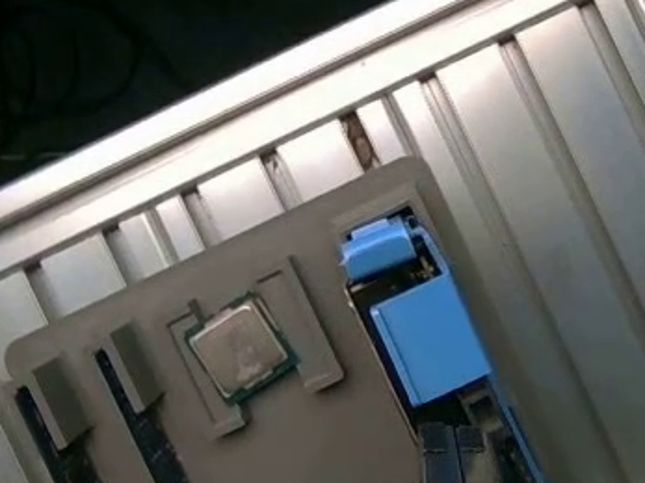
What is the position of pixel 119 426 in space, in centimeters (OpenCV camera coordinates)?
(-8.9, 8.1, 34.7)

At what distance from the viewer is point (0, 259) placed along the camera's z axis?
1.162 feet

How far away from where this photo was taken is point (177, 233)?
34.3cm

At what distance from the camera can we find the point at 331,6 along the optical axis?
111.9cm

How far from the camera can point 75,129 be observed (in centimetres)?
118.8

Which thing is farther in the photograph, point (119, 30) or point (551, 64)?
point (119, 30)

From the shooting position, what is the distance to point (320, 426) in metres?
0.337

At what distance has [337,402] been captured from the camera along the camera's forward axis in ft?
1.099

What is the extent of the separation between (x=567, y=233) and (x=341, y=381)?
12.2 centimetres

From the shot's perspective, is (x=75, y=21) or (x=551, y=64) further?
(x=75, y=21)

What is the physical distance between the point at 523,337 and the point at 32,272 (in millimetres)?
226

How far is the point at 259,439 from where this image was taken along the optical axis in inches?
13.43

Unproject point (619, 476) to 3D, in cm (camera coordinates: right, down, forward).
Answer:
(13.6, 10.8, 33.2)

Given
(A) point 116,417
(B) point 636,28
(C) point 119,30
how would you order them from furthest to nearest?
1. (C) point 119,30
2. (A) point 116,417
3. (B) point 636,28

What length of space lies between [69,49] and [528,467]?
3.756ft

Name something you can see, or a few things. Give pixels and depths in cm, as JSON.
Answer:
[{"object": "flat rectangular silver-grey metal disk", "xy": [240, 348], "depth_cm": 32.5}, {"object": "flat grey plastic fixture plate", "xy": [335, 435], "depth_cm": 33.7}]

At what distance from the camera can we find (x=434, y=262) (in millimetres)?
183

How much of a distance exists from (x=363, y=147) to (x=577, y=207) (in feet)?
0.332
